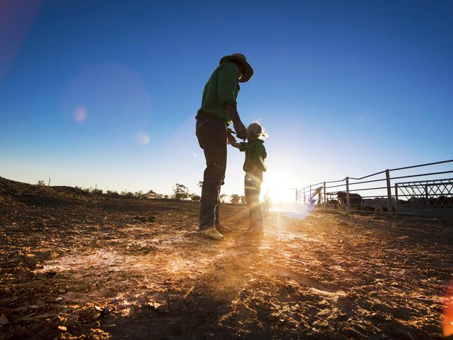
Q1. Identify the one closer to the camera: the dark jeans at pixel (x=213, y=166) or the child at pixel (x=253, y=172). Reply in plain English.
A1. Of the dark jeans at pixel (x=213, y=166) and the child at pixel (x=253, y=172), the one in front from the camera's view is the dark jeans.

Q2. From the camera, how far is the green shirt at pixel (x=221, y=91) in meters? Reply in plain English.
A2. The picture puts the green shirt at pixel (x=221, y=91) at a depth of 2.15m.

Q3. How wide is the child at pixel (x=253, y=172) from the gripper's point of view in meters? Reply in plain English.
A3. In reality, the child at pixel (x=253, y=172) is 0.24m wide.

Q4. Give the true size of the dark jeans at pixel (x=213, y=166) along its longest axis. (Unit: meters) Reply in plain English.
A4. Measured end to end, the dark jeans at pixel (x=213, y=166) are approximately 0.96m.

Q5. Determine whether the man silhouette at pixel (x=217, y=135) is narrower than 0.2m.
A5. Nope

